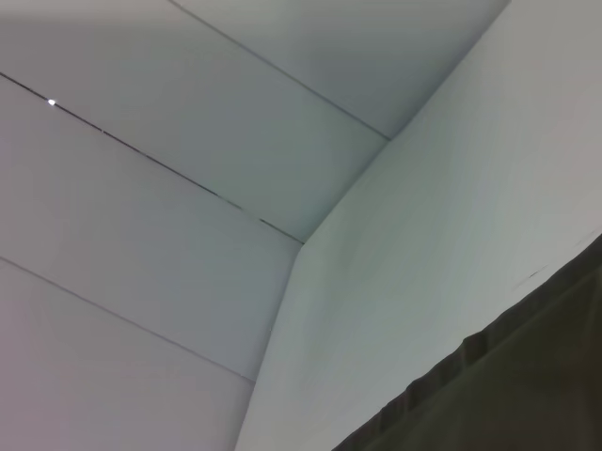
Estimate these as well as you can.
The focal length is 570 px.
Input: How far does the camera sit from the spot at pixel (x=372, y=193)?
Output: 41.0 in
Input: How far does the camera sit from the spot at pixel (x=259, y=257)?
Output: 50.9 in
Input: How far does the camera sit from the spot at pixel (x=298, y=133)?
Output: 45.1 in
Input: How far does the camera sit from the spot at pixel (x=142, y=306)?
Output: 43.1 in
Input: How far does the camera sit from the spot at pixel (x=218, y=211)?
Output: 51.2 in
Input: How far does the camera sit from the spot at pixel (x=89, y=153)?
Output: 48.0 in
